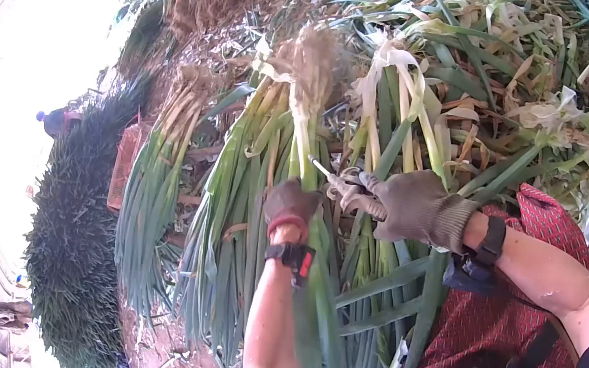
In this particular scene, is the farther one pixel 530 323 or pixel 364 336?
pixel 364 336

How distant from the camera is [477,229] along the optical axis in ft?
0.81

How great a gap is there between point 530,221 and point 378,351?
0.37m

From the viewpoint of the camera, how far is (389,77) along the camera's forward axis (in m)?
0.61

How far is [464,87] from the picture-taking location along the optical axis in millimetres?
506

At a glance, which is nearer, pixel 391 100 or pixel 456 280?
pixel 456 280

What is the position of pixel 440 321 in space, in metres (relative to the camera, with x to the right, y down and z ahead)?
(0.232, 0.218, 0.351)

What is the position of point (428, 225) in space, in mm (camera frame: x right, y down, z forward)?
(150, 44, 277)

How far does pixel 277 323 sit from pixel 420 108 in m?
0.50

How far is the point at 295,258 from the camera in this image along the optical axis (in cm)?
39.2

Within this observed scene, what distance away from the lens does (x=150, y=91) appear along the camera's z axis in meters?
2.18

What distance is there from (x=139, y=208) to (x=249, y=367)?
884mm

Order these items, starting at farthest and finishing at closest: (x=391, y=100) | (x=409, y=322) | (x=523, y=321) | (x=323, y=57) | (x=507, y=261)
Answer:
(x=323, y=57), (x=391, y=100), (x=409, y=322), (x=523, y=321), (x=507, y=261)

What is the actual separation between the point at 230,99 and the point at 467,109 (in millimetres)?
720

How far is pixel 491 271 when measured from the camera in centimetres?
23.5

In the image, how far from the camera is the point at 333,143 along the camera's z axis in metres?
0.65

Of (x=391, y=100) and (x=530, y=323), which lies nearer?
(x=530, y=323)

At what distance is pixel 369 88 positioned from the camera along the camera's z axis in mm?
597

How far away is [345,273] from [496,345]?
33.9cm

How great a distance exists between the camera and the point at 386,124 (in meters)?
0.59

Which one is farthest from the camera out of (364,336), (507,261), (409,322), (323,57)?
(323,57)

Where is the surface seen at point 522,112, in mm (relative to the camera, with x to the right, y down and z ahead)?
(533, -190, 469)

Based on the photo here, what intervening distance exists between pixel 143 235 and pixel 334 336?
2.725 feet
